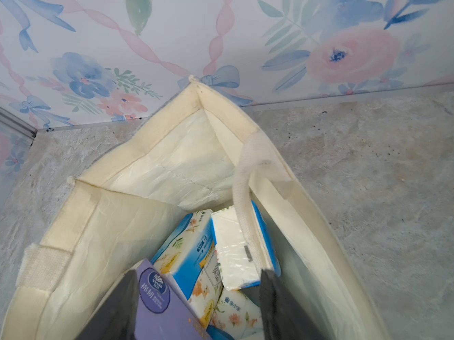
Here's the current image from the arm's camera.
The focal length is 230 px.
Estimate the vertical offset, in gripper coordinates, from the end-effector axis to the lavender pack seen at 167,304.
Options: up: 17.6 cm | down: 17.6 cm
down: 17.6 cm
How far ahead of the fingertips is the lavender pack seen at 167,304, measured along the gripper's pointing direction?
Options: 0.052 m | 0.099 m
0.099 m
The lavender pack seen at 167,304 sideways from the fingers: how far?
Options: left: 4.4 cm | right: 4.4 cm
left: 4.4 cm
